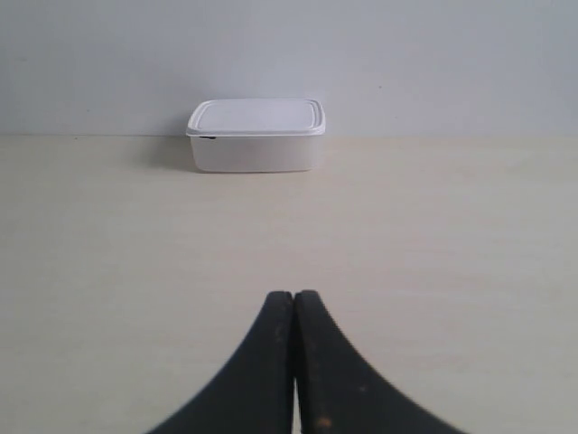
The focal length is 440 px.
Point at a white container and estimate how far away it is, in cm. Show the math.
Pixel: (274, 135)
Endpoints: (189, 135), (321, 135)
Apparent size = 321 - 189 = 132 px
Physical size ≈ 17.0 cm
Depth = focal length × physical size / apparent size = 440 × 17.0 / 132 = 56.7 cm
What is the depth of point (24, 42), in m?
0.636
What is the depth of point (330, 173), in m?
0.590
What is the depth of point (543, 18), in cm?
57.8
